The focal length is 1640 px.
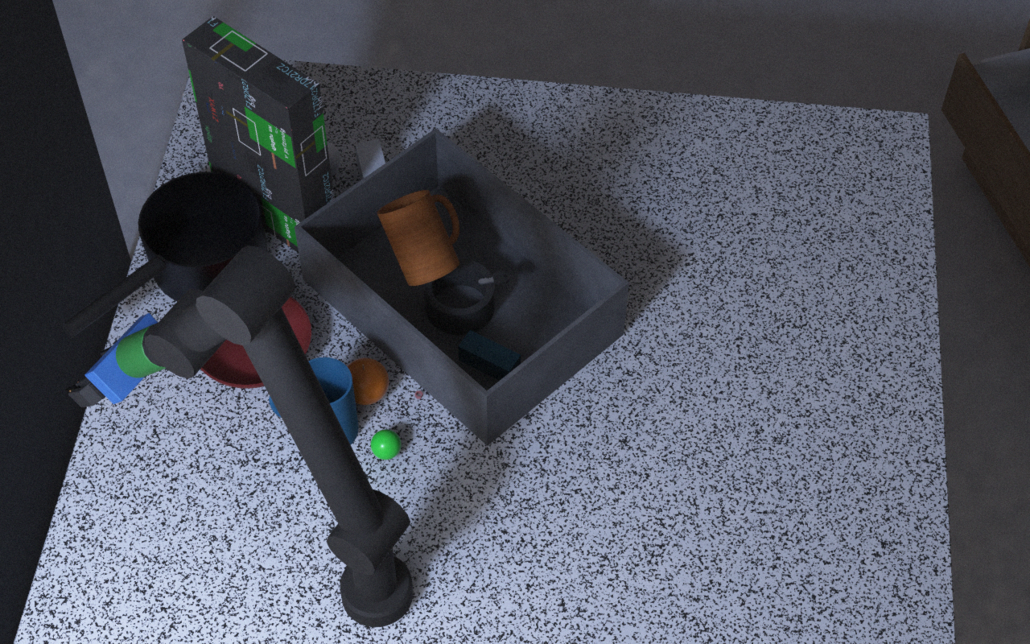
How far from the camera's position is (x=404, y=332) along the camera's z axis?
215.3 cm

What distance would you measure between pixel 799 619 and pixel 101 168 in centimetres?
149.6

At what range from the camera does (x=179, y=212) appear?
235.8cm

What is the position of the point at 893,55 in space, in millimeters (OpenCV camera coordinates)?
(795, -558, 3444)

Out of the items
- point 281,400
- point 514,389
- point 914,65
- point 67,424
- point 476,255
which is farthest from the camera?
point 914,65

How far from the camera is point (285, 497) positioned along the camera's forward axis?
2.12 meters

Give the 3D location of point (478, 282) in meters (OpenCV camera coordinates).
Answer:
(-0.051, -0.056, 2.295)

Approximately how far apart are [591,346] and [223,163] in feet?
1.92

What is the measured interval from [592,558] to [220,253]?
708 millimetres

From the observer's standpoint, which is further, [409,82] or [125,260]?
[125,260]

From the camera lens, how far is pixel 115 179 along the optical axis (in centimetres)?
323.5

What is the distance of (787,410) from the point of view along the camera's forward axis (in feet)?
7.23

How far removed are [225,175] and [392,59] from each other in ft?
3.87

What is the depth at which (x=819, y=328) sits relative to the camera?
7.485 feet

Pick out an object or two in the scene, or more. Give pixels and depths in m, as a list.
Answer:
- ball (385, 444): 2.125 m

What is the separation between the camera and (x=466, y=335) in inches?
87.64

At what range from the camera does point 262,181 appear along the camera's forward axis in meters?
2.27

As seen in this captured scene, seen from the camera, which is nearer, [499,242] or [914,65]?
[499,242]
